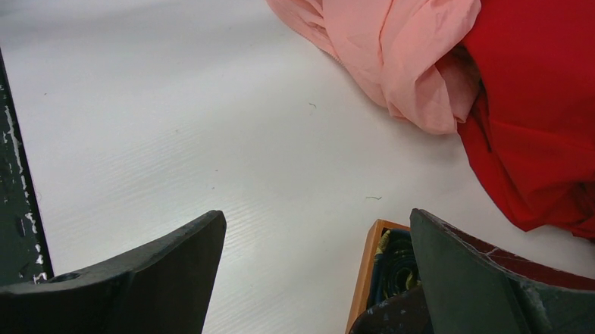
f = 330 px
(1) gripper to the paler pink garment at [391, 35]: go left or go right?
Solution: right
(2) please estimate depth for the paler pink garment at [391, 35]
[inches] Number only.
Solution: 12.5
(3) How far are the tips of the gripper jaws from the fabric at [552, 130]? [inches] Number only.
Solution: 9.2
